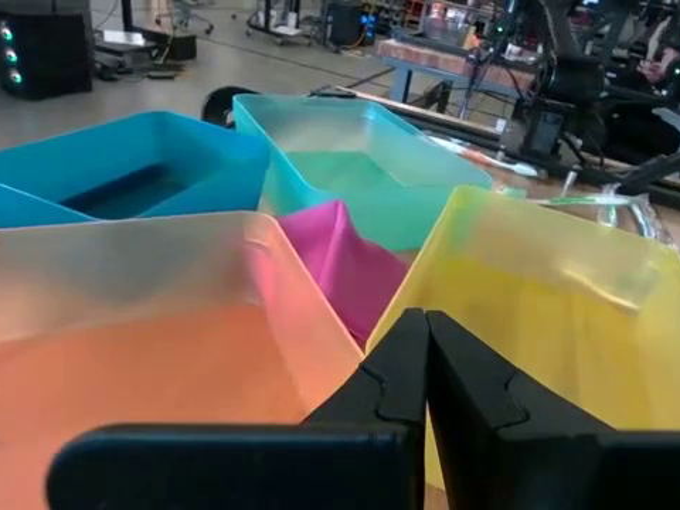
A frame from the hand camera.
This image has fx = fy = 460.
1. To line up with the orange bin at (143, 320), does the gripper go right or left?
left
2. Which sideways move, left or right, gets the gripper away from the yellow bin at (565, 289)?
left
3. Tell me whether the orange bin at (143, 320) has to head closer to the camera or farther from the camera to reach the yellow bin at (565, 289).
farther
